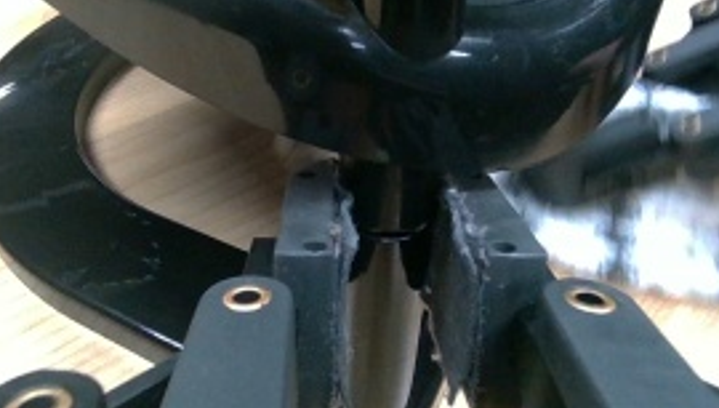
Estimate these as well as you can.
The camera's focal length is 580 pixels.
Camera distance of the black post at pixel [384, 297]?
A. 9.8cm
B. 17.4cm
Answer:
A. 9.8cm
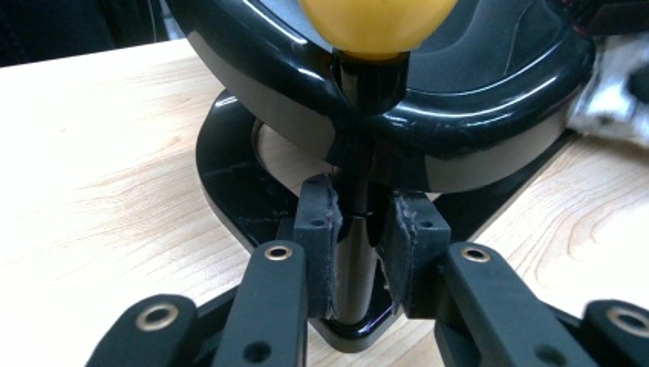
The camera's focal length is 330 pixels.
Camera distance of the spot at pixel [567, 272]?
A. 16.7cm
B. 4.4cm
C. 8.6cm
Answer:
A. 16.7cm
